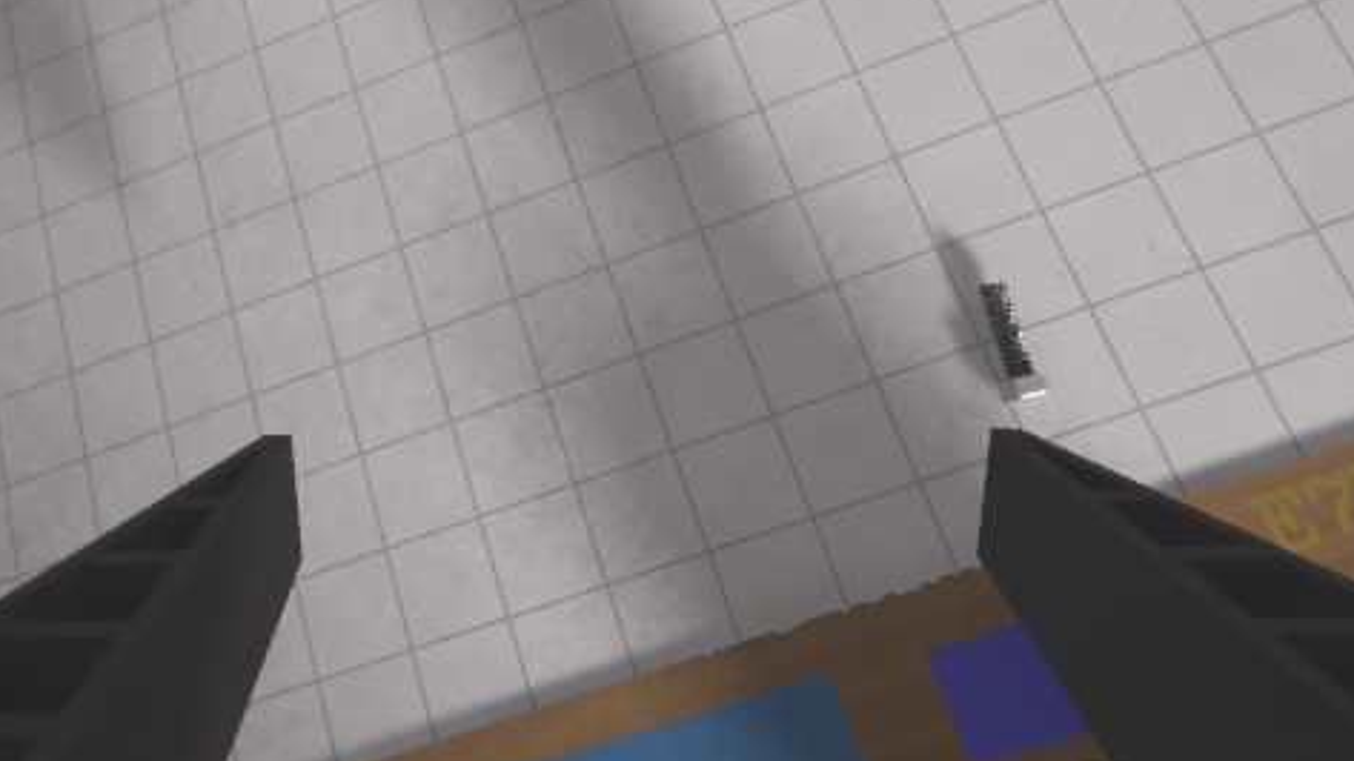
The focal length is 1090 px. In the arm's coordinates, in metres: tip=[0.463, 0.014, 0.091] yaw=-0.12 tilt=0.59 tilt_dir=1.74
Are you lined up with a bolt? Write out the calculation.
Bolt: pixel (1011, 347)
Spot straight below the gripper: (660, 515)
Error right in the picture ≈ 0.052 m
Error up in the picture ≈ 0.022 m
Picture right, in the arm's axes = (cos(yaw), sin(yaw)) = (cos(-0.12), sin(-0.12)) = (0.993, -0.120)
Picture up, in the arm's axes = (-sin(yaw), cos(yaw)) = (0.120, 0.993)
Move = error right · picture right + error up · picture up = 0.052 · (0.993, -0.120) + 0.022 · (0.120, 0.993) = (0.054, 0.016) m
New position = tip + move = (0.463, 0.014) + (0.054, 0.016) = (0.517, 0.030) m
Distance to move = √(0.054² + 0.016²) = 0.056 m
Lined up (within 0.02 m)? 0.056 ≥ 0.02, so no
